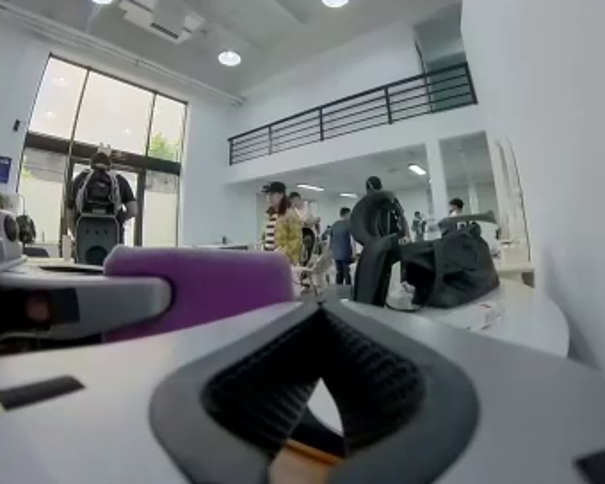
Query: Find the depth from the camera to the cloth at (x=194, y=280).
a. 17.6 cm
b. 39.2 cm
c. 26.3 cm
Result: a. 17.6 cm
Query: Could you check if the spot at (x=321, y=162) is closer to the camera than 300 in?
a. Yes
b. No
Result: a. Yes
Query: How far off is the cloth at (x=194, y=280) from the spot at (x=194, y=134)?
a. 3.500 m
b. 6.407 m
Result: b. 6.407 m
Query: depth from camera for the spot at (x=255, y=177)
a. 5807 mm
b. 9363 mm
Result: a. 5807 mm
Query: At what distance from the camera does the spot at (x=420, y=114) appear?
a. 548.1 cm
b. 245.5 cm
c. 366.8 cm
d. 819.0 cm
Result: c. 366.8 cm
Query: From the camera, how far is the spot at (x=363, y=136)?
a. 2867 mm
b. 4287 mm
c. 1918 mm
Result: b. 4287 mm
